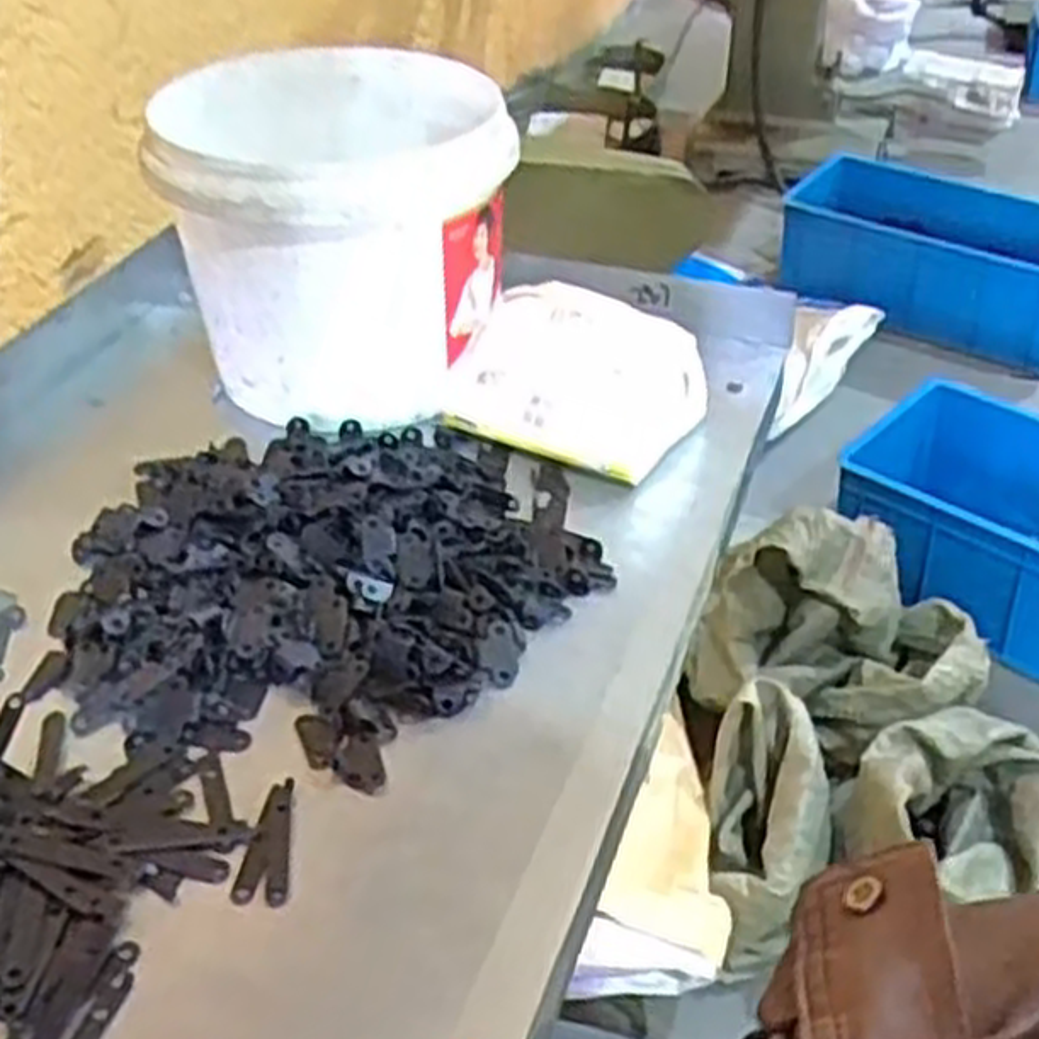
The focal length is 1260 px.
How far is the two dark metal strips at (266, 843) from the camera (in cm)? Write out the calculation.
Edges: (278, 783), (272, 908)
Physical size ≈ 4.6 cm
Size in pixels = √((278 - 272)² + (908 - 783)²) = 125 px
Depth = focal length × physical size / size in pixels = 1260 × 4.6 / 125 = 46.4 cm
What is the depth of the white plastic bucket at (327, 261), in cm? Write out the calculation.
Edges: (140, 162), (519, 162)
Physical size ≈ 21.1 cm
Size in pixels = 519 - 140 = 379 px
Depth = focal length × physical size / size in pixels = 1260 × 21.1 / 379 = 70.1 cm
